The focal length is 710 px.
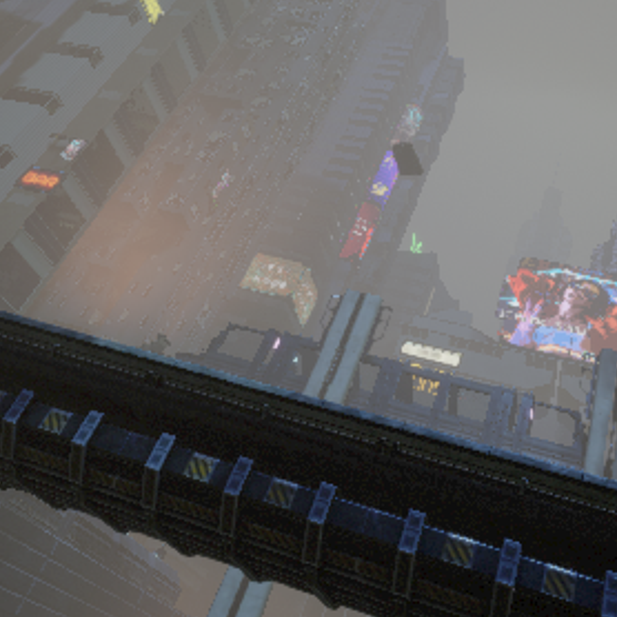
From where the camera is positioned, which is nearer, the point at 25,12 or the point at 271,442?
the point at 271,442

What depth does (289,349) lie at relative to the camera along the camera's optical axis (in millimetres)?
40926

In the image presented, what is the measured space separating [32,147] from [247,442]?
176 ft

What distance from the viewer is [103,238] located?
77.5m

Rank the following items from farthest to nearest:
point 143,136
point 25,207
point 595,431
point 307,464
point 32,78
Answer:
point 143,136
point 32,78
point 25,207
point 595,431
point 307,464

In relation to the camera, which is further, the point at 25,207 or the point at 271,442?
the point at 25,207

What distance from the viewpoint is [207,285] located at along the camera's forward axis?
79.1 m

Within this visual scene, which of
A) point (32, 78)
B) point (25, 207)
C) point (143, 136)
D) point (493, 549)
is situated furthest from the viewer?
point (143, 136)

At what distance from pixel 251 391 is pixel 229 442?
0.80 meters

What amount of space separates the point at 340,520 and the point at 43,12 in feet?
223

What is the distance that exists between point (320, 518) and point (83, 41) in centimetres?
6138

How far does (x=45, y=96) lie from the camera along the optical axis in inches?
2342

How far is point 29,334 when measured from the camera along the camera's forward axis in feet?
44.9

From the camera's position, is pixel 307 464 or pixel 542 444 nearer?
pixel 307 464

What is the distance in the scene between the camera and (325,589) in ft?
38.1

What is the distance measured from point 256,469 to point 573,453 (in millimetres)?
27187

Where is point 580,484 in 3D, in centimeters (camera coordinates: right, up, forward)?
(375, -234, 995)

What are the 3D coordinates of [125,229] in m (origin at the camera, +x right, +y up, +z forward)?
(-18.77, 8.92, 77.73)

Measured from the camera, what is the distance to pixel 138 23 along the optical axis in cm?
6495

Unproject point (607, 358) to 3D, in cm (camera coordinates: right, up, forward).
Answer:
(1509, -242, 3529)

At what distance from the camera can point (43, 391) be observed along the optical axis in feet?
43.1

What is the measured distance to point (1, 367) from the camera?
43.6 feet

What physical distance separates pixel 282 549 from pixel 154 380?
3750 mm
